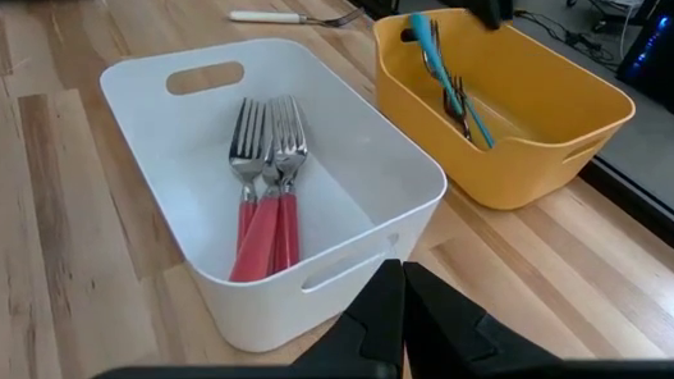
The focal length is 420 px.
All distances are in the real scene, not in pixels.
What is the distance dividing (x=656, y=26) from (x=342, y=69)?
2734mm

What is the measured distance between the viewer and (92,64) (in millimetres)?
424

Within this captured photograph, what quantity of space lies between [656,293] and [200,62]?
369mm

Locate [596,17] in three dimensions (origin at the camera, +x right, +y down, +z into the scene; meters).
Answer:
(2.062, -1.368, 3.183)

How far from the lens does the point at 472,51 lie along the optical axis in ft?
1.41

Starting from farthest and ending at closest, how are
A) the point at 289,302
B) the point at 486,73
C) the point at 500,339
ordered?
the point at 486,73 > the point at 289,302 > the point at 500,339

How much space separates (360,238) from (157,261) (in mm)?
147

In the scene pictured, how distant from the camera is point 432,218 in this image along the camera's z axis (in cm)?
31.6

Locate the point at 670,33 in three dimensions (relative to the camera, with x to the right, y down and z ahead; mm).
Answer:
(1899, -887, 2244)

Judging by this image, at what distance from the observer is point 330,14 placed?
57.5 cm

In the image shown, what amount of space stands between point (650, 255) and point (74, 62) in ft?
1.78

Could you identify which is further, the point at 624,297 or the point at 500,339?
the point at 624,297

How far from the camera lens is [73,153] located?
13.06 inches

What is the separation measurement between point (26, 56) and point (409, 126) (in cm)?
37.4

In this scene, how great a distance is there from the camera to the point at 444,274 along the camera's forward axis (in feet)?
0.91

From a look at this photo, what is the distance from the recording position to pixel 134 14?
51.1cm

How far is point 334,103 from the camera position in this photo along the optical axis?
0.30 meters

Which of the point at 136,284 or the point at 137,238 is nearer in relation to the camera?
the point at 136,284

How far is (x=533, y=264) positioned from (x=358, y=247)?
0.17 metres

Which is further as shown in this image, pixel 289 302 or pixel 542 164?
pixel 542 164

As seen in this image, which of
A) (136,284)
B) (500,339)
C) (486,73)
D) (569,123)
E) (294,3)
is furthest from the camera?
(294,3)

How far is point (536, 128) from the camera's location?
390mm

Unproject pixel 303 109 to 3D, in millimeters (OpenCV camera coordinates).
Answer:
(-26, -64, 339)
